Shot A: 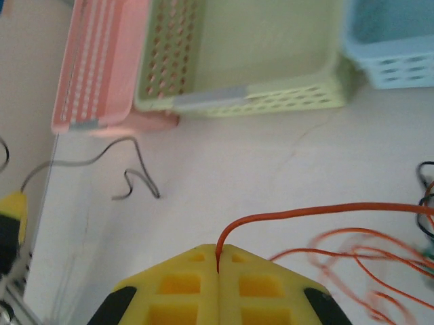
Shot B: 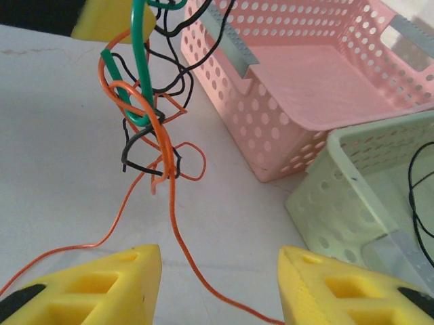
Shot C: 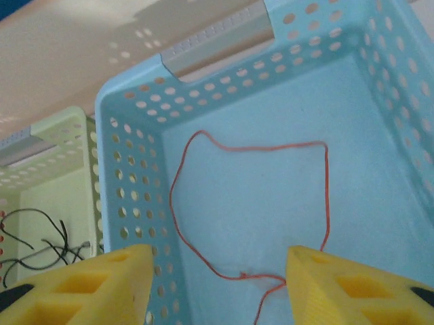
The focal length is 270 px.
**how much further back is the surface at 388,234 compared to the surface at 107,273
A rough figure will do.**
111 mm

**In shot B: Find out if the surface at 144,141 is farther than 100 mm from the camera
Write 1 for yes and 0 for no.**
1

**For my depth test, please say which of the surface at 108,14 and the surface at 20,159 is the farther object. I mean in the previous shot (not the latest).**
the surface at 20,159

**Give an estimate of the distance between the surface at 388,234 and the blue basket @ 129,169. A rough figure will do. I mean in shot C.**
196 mm

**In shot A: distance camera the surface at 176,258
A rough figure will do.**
79 mm

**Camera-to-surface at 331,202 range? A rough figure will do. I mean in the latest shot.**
200 mm

